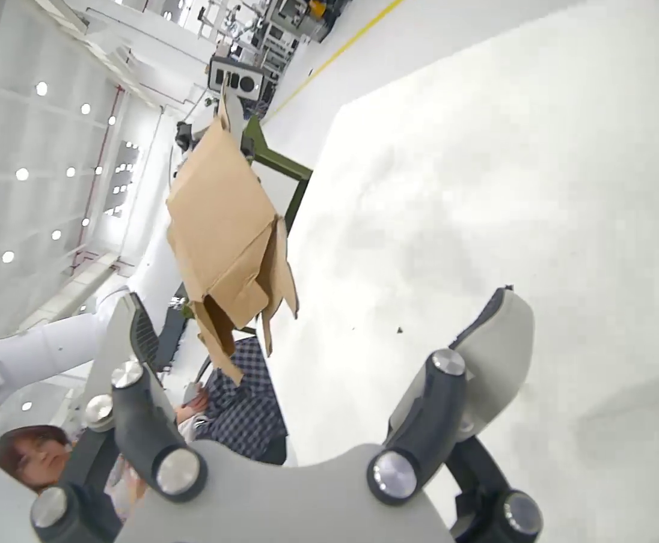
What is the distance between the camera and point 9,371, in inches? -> 14.3 in
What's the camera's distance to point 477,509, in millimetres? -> 70 mm
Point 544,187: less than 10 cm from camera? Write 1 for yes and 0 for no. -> 0
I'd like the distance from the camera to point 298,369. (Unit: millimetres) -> 492 mm
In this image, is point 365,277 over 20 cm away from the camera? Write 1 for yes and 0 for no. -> 1
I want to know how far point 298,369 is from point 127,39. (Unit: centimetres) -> 494.2 cm
